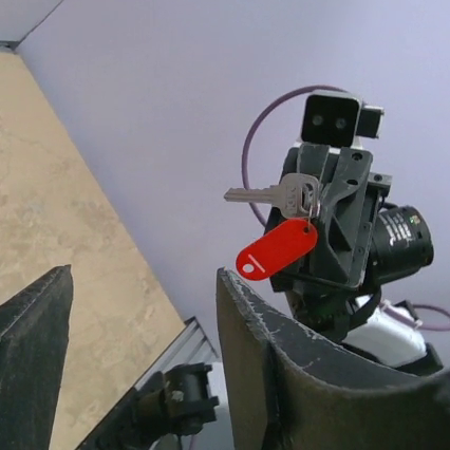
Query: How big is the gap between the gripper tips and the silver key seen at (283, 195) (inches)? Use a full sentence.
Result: Distance from the claw tips to the silver key seen at (283, 195) is estimated at 4.8 in.
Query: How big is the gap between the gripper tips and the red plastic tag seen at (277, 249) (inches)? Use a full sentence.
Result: Distance from the claw tips to the red plastic tag seen at (277, 249) is estimated at 4.7 in.
